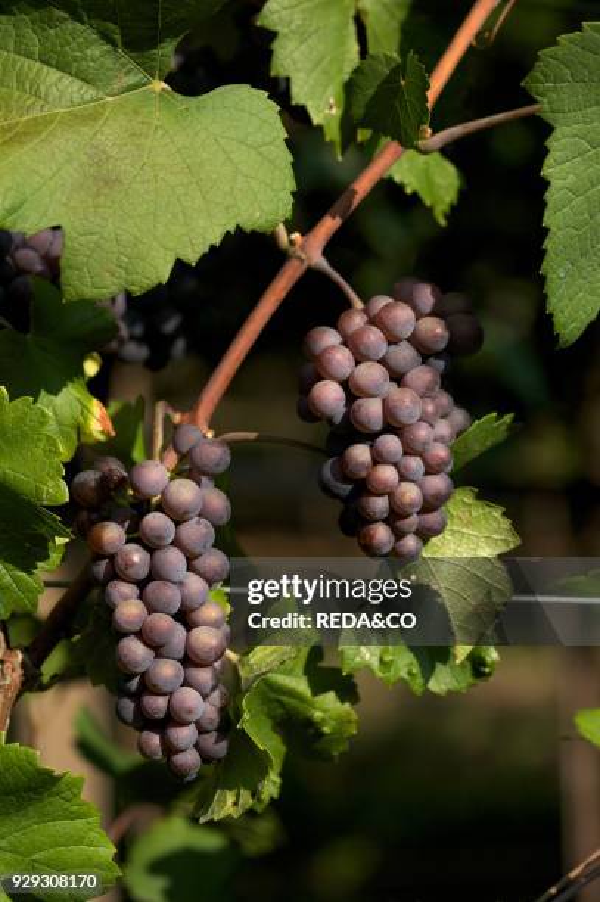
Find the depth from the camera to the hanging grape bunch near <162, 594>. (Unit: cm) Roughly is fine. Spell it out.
Seventy-five centimetres.
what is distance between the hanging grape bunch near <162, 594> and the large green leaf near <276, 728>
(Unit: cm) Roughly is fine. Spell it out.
Twelve centimetres.
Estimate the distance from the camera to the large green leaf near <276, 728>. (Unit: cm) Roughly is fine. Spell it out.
Eighty-five centimetres.
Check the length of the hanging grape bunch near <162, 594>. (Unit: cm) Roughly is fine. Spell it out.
Eleven centimetres.
